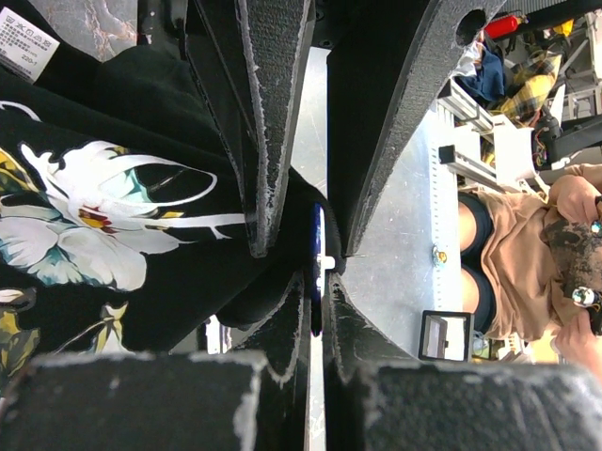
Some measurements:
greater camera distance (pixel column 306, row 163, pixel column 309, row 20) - Pixel column 306, row 163
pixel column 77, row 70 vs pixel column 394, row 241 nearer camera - Pixel column 77, row 70
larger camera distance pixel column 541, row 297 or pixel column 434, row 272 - Pixel column 541, row 297
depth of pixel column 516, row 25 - 3378 millimetres
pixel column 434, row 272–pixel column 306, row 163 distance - 320 millimetres
